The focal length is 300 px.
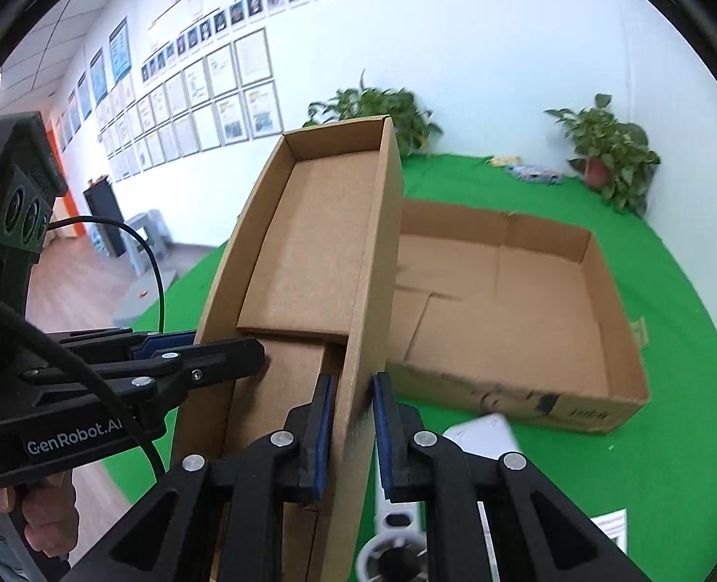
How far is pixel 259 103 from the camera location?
1332 millimetres

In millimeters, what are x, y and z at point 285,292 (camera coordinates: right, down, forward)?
(-38, 1, 152)

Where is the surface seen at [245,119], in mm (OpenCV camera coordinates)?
(-654, -1015, 1429)

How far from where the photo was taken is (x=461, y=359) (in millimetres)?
349

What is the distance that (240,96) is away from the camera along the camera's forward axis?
1334 mm

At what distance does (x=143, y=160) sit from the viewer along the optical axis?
1951mm

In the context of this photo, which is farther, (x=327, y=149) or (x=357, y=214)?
(x=327, y=149)

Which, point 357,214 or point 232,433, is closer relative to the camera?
point 232,433

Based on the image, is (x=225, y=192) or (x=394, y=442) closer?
(x=394, y=442)

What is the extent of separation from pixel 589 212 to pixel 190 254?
2.59 meters

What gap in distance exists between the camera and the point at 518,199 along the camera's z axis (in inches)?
29.18

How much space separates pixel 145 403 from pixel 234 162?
1.94 meters

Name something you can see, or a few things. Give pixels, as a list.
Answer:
- white fan (392,552)

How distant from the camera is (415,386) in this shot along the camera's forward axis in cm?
29.1

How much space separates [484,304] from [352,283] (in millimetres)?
335

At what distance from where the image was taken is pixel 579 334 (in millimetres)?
343

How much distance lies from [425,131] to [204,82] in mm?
1428

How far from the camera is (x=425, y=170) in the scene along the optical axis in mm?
980
